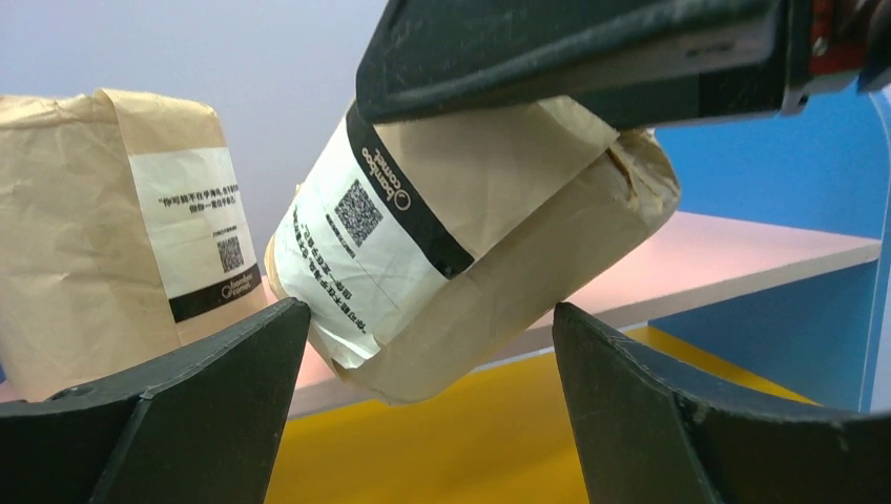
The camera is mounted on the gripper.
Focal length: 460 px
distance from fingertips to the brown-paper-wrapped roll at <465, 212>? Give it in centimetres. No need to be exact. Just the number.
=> 5
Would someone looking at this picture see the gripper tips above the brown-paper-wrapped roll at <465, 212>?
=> no
